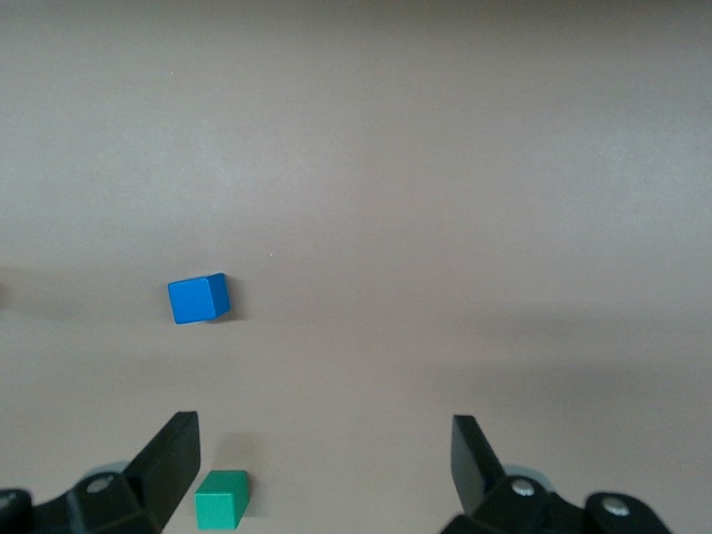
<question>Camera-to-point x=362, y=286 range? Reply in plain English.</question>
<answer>Depth: 53.0 cm.</answer>
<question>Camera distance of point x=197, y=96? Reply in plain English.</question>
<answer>It's about 51.7 cm away.</answer>
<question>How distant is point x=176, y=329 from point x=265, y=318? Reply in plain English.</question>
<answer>My estimate is 11.7 cm.</answer>
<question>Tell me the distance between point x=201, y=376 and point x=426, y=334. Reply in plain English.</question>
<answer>~29.2 cm</answer>
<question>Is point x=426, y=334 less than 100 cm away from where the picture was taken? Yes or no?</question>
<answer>Yes</answer>
